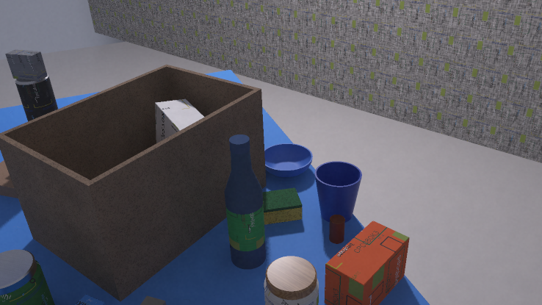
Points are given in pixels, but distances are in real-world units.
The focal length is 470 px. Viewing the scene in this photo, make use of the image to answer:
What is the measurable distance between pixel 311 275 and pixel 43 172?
1.387ft

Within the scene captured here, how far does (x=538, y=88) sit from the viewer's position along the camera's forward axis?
99.48 inches

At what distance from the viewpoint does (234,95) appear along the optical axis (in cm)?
92.0

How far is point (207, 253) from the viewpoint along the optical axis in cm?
82.6

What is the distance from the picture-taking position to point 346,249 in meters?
0.706

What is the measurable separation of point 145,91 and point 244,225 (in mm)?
406

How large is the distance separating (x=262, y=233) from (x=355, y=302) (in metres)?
0.183

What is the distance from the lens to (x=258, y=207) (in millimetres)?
738

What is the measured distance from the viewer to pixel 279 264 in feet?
2.059

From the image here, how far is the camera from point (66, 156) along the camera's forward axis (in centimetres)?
87.0

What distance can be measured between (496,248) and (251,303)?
67.86 inches

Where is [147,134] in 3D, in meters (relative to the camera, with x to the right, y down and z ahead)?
(-0.269, -0.038, 1.018)

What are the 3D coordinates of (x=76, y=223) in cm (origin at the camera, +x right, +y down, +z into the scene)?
(-29.4, 10.8, 70.8)

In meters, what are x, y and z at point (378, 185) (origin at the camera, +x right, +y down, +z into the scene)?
(0.572, 0.175, 2.548)

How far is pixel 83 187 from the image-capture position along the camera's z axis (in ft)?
2.085

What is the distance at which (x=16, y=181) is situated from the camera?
31.24 inches

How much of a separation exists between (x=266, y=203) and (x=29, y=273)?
41.3cm

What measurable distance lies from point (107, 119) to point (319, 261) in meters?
0.489
